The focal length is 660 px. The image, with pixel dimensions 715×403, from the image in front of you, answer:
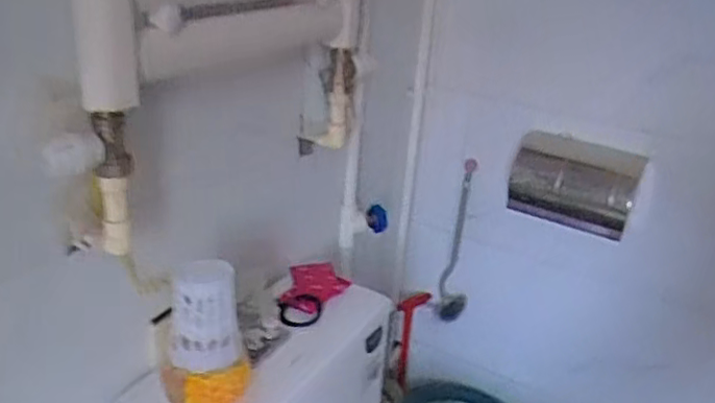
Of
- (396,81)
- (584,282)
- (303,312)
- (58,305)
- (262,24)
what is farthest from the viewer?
(584,282)

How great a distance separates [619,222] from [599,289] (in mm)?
309

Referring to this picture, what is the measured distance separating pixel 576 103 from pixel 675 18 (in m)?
0.21

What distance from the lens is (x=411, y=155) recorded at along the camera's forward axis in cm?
124.8

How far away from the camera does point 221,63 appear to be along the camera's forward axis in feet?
2.42

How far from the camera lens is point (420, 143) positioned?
1.25m

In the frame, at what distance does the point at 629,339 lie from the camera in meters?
1.35

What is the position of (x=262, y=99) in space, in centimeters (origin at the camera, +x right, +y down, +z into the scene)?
(-12.3, -13.1, 85.7)

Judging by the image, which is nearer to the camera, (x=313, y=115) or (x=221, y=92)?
(x=221, y=92)

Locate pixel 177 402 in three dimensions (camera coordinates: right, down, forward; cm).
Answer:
(-19.8, 22.1, 73.1)

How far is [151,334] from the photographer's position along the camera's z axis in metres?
0.81

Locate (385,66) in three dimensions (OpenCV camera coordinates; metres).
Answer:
(0.043, -0.209, 1.025)

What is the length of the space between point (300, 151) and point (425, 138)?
340mm

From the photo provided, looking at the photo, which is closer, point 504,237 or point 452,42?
point 452,42

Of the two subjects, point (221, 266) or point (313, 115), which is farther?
point (313, 115)

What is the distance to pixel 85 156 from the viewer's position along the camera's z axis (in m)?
0.58

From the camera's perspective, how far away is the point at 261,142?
910mm

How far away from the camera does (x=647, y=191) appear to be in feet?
4.02

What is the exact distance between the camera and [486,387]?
1.45 meters

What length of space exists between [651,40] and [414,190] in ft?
1.63

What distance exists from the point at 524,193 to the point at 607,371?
484 mm

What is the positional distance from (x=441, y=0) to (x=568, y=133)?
326mm

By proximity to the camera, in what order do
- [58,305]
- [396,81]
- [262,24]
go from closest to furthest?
[58,305] → [262,24] → [396,81]
